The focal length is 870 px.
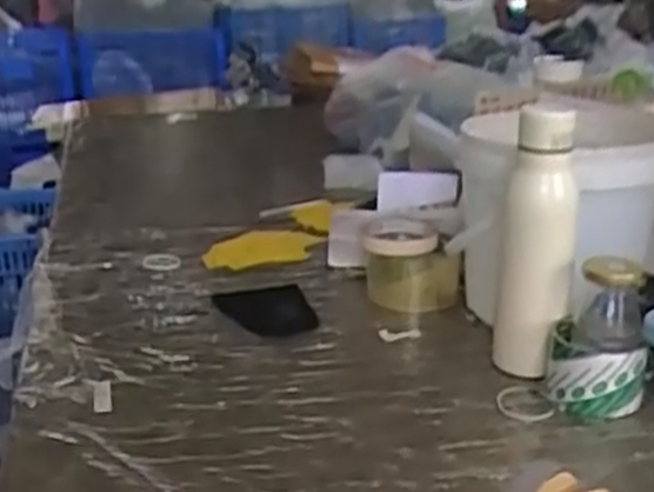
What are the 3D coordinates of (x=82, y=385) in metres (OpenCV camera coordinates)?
(-0.217, 0.124, 0.768)

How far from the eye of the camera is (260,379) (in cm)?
79.4

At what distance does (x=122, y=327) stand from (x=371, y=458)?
345 millimetres

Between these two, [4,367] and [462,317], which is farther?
[4,367]

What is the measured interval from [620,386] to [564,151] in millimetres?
207

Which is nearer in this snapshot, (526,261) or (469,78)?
(526,261)

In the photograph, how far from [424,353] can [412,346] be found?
0.091 ft

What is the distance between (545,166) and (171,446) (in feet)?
1.270

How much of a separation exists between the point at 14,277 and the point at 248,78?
0.808 m

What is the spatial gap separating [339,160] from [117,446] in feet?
3.000

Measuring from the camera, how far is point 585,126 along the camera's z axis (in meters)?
1.004

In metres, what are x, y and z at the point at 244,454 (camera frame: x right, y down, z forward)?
(-0.064, 0.162, 0.668)

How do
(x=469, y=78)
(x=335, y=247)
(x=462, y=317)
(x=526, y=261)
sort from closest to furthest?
(x=526, y=261)
(x=462, y=317)
(x=335, y=247)
(x=469, y=78)

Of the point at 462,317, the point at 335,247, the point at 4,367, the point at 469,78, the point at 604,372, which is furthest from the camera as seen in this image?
the point at 469,78

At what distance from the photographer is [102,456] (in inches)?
26.17

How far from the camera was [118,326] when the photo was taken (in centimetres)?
90.3

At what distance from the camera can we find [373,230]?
1.001 metres

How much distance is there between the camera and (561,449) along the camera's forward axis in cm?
67.4

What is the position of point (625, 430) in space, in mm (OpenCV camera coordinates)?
(245, 151, 709)

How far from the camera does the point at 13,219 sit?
192.7cm

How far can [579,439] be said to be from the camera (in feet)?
2.272

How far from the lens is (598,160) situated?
80.2cm

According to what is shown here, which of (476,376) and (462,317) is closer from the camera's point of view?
(476,376)
